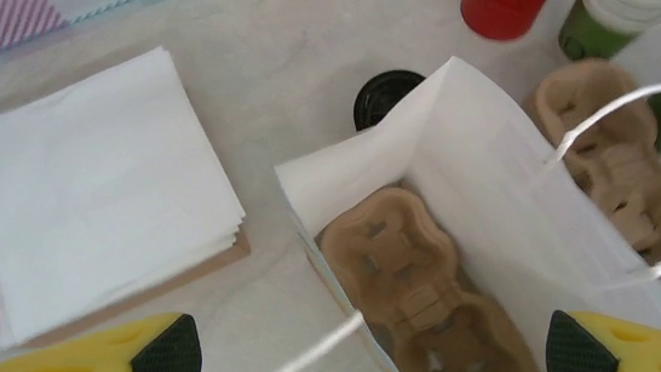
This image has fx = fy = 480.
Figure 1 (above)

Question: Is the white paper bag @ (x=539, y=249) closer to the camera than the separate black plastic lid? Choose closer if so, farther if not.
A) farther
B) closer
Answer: B)

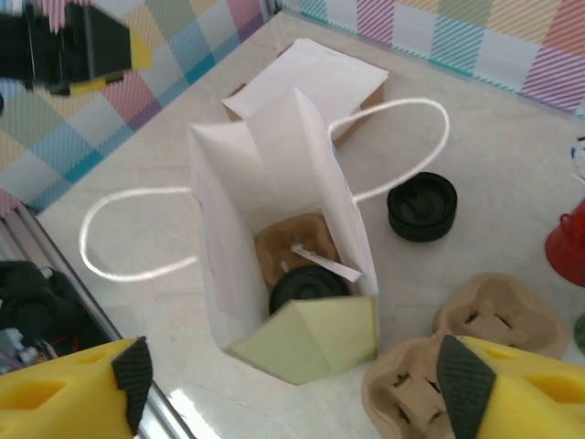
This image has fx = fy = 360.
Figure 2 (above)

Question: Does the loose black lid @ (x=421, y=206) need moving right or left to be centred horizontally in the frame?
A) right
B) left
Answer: B)

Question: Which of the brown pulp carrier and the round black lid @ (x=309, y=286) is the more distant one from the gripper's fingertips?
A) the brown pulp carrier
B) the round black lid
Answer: A)

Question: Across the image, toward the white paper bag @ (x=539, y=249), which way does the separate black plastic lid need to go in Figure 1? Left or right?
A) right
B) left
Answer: A)

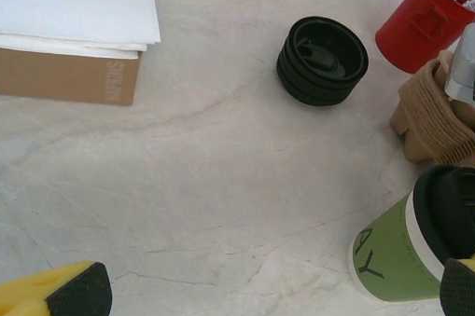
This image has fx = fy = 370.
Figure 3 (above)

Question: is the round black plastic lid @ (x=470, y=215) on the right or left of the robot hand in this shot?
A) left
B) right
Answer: B)

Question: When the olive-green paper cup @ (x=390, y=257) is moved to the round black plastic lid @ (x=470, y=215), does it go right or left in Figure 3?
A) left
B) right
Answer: B)

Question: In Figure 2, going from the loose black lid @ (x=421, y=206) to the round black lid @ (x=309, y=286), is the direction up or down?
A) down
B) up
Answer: A)

